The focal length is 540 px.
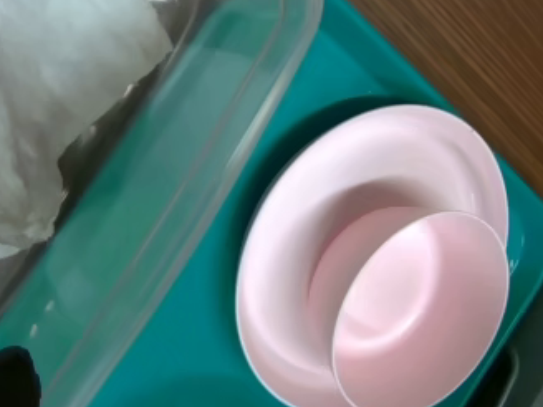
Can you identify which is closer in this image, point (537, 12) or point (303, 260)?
point (303, 260)

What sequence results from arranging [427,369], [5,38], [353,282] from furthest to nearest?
1. [427,369]
2. [353,282]
3. [5,38]

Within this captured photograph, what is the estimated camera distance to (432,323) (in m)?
0.335

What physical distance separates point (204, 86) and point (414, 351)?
213 mm

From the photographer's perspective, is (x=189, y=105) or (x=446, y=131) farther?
(x=446, y=131)

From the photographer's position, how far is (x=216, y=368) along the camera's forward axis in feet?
0.974

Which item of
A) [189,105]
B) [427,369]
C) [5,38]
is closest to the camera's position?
[5,38]

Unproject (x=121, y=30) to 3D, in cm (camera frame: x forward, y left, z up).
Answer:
(21.5, 6.0, 6.9)

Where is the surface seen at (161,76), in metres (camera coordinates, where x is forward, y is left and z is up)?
(0.231, 0.047, 0.054)

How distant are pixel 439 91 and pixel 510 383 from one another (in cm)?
20.9

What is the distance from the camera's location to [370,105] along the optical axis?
29.3cm

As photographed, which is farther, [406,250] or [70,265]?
[406,250]

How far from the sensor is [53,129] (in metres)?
0.214

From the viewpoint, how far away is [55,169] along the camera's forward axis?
0.219 metres

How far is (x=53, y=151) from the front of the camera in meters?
0.216

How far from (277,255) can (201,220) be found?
12.9cm

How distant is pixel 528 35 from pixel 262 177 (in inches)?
7.95

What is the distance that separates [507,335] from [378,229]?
0.178 meters

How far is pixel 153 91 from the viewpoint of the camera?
0.232m

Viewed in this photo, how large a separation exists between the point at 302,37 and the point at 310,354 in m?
0.207

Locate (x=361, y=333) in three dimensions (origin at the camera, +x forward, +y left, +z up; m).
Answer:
(0.327, -0.055, -0.079)

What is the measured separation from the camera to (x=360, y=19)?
0.863ft

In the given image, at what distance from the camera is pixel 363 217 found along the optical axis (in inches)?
11.13
